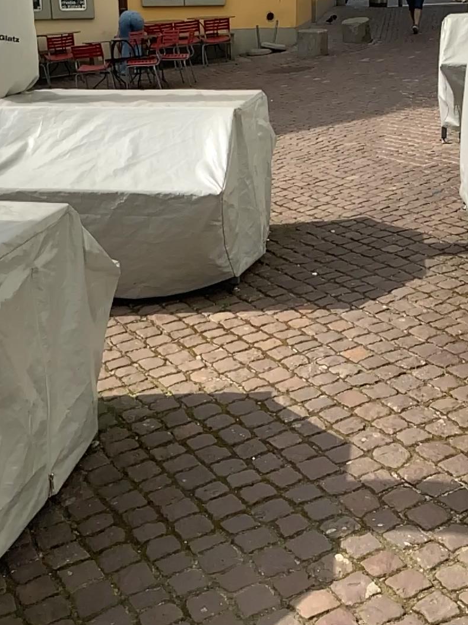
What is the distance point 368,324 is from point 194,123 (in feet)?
4.02

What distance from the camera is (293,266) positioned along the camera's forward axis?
474 centimetres

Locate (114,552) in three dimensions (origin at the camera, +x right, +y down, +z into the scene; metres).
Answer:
(-0.32, 0.63, 2.61)

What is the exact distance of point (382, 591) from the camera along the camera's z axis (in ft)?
7.60

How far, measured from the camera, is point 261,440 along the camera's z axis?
10.3 ft

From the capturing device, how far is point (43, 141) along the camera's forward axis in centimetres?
444

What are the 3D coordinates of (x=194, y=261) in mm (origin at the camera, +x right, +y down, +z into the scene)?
(-177, -230, 4317)

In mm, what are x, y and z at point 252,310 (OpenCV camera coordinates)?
(85, -8, 4288)

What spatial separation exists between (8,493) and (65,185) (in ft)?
6.90

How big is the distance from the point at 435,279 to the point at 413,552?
2.11 m

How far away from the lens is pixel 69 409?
2918 millimetres

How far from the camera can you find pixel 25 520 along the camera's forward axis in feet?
8.71

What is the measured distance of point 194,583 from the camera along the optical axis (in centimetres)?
245

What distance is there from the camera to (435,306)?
405cm

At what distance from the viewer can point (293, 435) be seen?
3128mm
